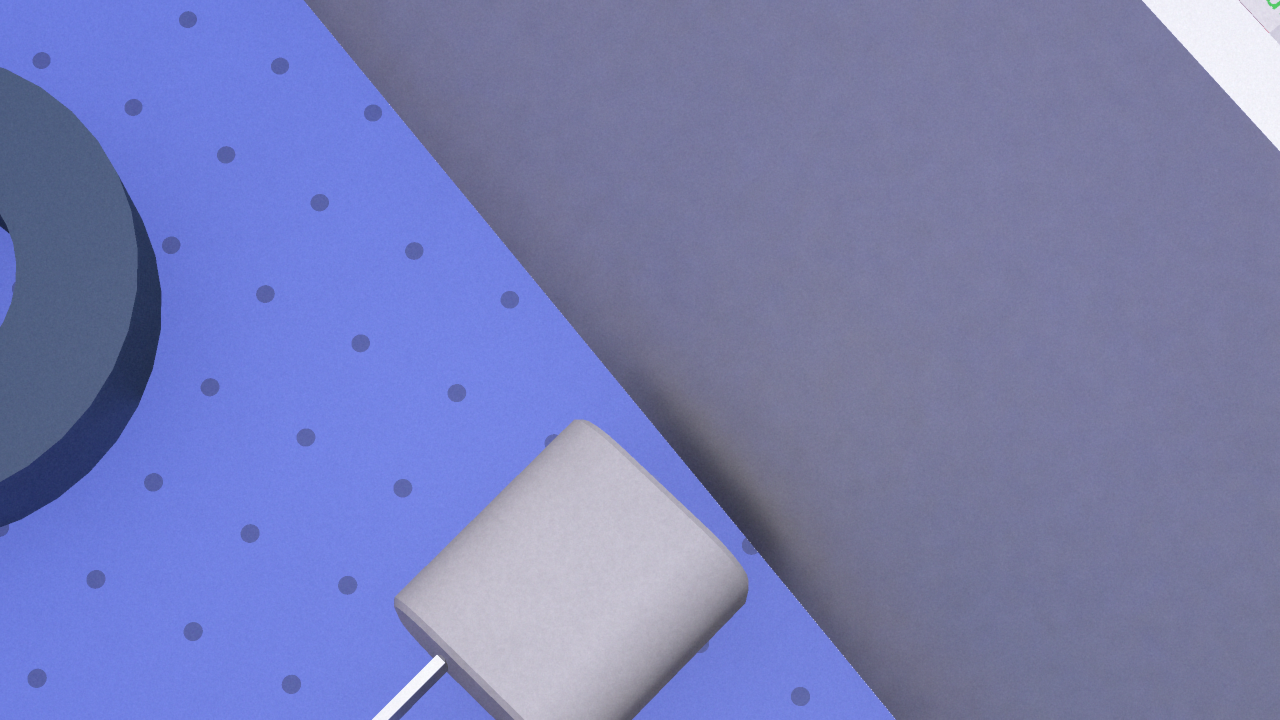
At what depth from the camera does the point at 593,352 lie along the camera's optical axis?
0.37 meters

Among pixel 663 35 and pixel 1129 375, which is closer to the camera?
pixel 1129 375

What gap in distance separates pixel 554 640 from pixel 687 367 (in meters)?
0.04

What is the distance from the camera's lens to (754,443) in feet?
1.05

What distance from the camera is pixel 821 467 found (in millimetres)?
298

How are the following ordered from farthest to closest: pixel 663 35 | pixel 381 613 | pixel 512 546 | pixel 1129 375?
1. pixel 381 613
2. pixel 512 546
3. pixel 663 35
4. pixel 1129 375

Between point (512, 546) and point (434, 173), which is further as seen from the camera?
point (434, 173)

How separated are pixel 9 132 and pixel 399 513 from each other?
7.3 centimetres

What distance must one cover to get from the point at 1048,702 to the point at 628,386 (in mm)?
104

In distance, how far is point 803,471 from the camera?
1.010ft

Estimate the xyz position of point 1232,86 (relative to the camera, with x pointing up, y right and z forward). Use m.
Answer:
(0.015, 0.033, 0.149)

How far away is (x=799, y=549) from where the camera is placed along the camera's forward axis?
340 millimetres

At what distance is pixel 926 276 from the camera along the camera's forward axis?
0.718ft

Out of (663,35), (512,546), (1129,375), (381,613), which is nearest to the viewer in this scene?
(1129,375)

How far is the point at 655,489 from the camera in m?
0.34

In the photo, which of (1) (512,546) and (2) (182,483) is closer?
(1) (512,546)

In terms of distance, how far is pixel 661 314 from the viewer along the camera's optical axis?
0.32m

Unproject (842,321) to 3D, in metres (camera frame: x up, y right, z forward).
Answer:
(0.004, 0.019, 0.250)

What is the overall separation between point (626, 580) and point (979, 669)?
57 mm

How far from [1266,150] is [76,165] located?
239 millimetres

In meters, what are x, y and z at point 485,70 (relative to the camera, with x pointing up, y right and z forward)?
(0.034, -0.018, 0.313)

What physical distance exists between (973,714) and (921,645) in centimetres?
1.0

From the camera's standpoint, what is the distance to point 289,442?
37.0 cm
